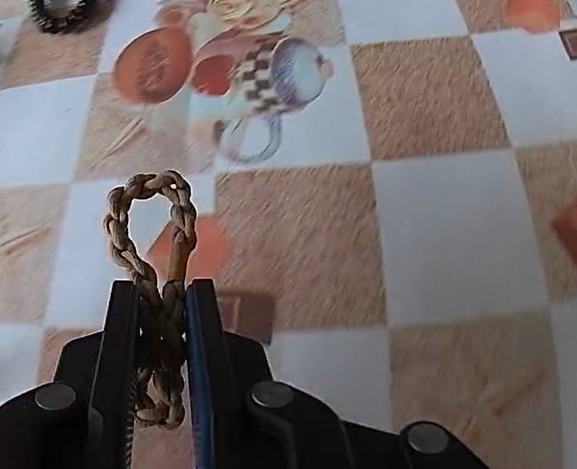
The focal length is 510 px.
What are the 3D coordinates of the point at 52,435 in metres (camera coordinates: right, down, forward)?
(-0.035, 0.033, 0.070)

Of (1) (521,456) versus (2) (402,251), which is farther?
(2) (402,251)

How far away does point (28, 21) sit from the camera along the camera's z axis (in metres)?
0.264

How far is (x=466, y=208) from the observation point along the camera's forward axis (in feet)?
0.623

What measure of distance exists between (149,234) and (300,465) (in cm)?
14.1

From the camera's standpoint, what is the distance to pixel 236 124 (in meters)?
0.216

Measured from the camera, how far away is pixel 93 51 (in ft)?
0.805

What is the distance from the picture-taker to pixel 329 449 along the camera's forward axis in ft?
0.247

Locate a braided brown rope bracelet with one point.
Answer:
[151, 222]

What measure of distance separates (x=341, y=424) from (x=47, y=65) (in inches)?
9.72

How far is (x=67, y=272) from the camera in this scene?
0.190 m

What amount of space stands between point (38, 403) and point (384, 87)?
19.0cm

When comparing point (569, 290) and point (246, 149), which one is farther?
point (246, 149)

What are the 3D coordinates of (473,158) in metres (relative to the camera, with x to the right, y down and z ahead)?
(0.077, -0.028, 0.198)

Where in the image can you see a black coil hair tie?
(62, 1)

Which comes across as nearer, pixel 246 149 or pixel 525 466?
pixel 525 466

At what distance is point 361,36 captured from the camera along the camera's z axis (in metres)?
0.232

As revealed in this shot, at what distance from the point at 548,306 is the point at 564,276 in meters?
0.014

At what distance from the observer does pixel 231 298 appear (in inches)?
7.20
